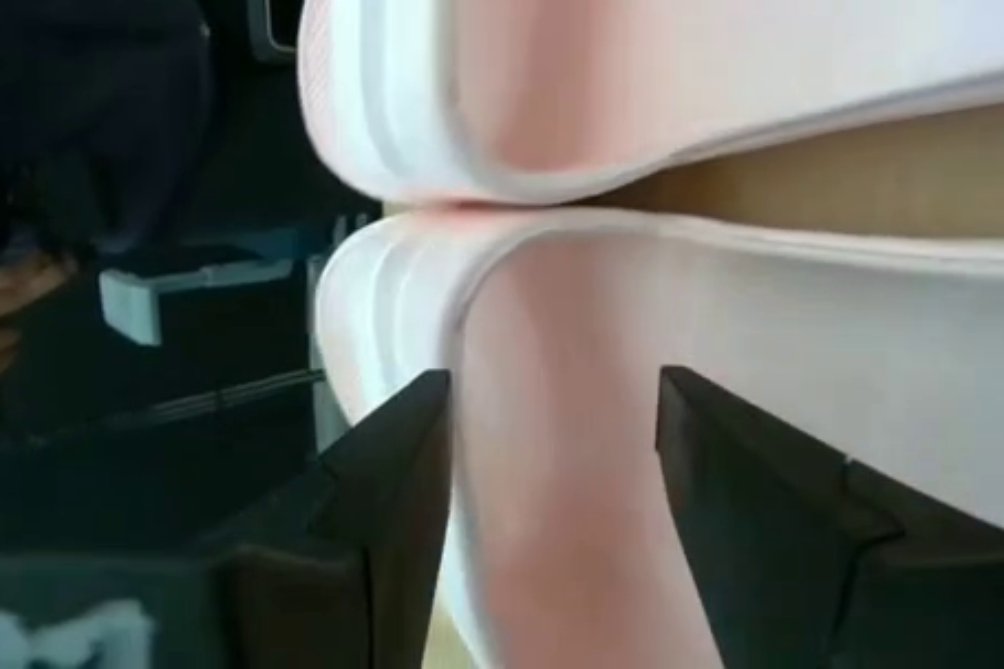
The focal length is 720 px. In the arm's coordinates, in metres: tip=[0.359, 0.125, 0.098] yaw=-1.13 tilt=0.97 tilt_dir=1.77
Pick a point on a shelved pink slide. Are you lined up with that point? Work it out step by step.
Shelved pink slide: at (969, 358)
Spot straight below the gripper: (733, 351)
Gap right in the image ≈ 0.039 m
Gap up in the image ≈ 0.007 m
Image right, in the arm's axes = (cos(yaw), sin(yaw)) = (cos(-1.13), sin(-1.13)) = (0.427, -0.904)
Image up, in the arm's axes = (-sin(yaw), cos(yaw)) = (0.904, 0.427)
Move = gap right × image right + gap up × image up = 0.039 × (0.427, -0.904) + 0.007 × (0.904, 0.427) = (0.023, -0.032) m
Goal = tip + move = (0.359, 0.125) + (0.023, -0.032) = (0.382, 0.093) m
Distance to move = √(0.023² + (-0.032)²) = 0.039 m
Lined up (within 0.02 m)? 0.039 ≥ 0.02, so no
